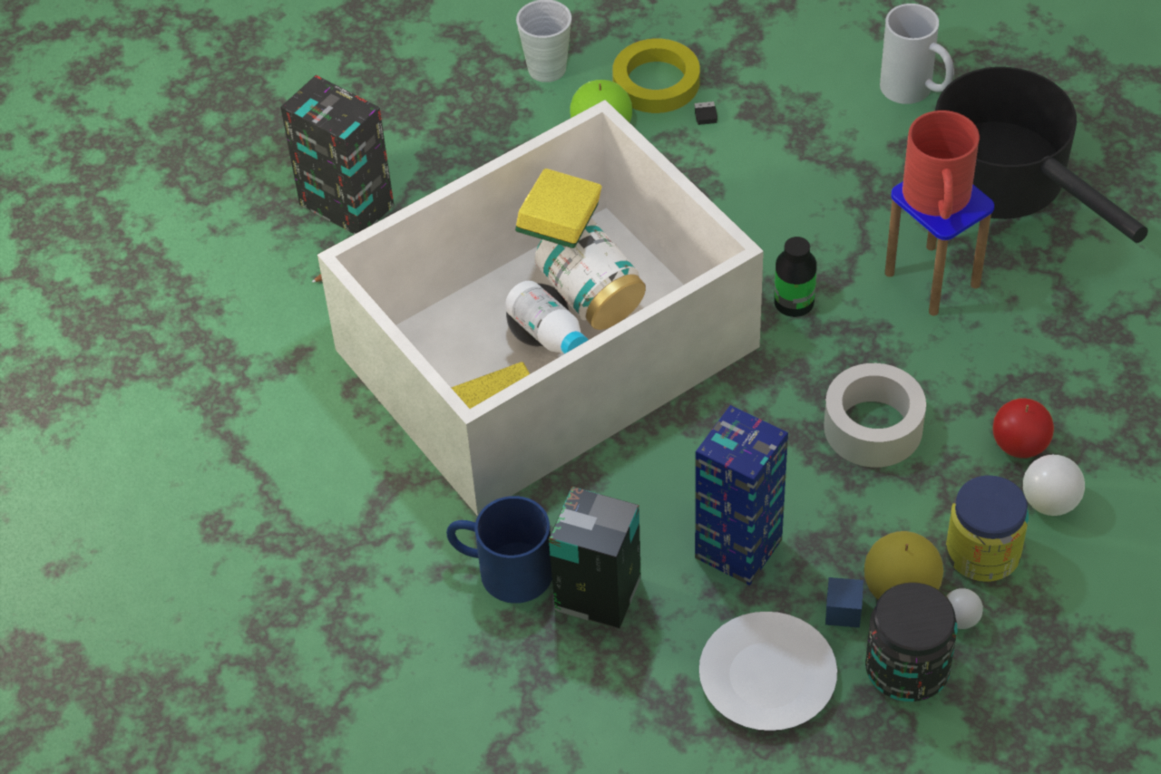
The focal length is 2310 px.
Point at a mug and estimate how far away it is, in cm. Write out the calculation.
Location: (510, 548)
Endpoints: (486, 505), (535, 597)
Size in pixels = √((535 − 486)² + (597 − 505)²) = 104 px
Physical size ≈ 11.3 cm
Depth = focal length × physical size / size in pixels = 2310 × 11.3 / 104 = 251.0 cm
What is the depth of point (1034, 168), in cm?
275.0
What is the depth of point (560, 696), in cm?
242.7
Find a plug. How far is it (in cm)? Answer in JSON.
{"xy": [706, 113], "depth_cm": 293.5}
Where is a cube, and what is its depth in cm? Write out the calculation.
Location: (843, 602)
Endpoints: (842, 625), (846, 579)
Size in pixels = √((846 − 842)² + (625 − 579)²) = 46 px
Physical size ≈ 4.9 cm
Depth = focal length × physical size / size in pixels = 2310 × 4.9 / 46 = 246.1 cm
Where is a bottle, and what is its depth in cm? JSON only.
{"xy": [544, 317], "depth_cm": 258.0}
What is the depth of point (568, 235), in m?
2.606
